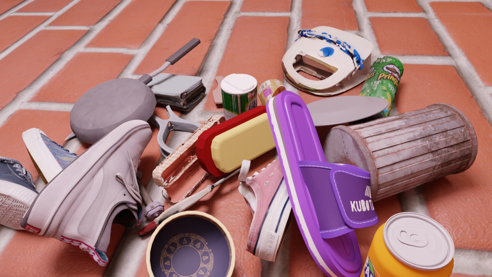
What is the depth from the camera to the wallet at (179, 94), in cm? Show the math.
Edges: (147, 84), (205, 91)
Real size across the view ~ 13.4 cm
Size in pixels = sqrt((205 - 147)**2 + (91 - 84)**2) = 58 px
Focal length ~ 350 px
Depth = focal length * real size / size in pixels = 350 * 13.4 / 58 = 80.9 cm
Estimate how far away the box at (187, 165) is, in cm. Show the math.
Edges: (154, 182), (224, 118)
Real size across the view ~ 16.8 cm
Size in pixels = sqrt((224 - 154)**2 + (182 - 118)**2) = 95 px
Depth = focal length * real size / size in pixels = 350 * 16.8 / 95 = 61.9 cm
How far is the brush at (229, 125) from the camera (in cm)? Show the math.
Edges: (261, 105), (216, 177)
Real size across the view ~ 15.0 cm
Size in pixels = sqrt((261 - 216)**2 + (177 - 105)**2) = 85 px
Depth = focal length * real size / size in pixels = 350 * 15.0 / 85 = 61.8 cm
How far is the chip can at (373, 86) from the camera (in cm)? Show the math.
Edges: (389, 56), (368, 120)
Real size across the view ~ 14.3 cm
Size in pixels = sqrt((389 - 368)**2 + (120 - 56)**2) = 67 px
Depth = focal length * real size / size in pixels = 350 * 14.3 / 67 = 74.7 cm
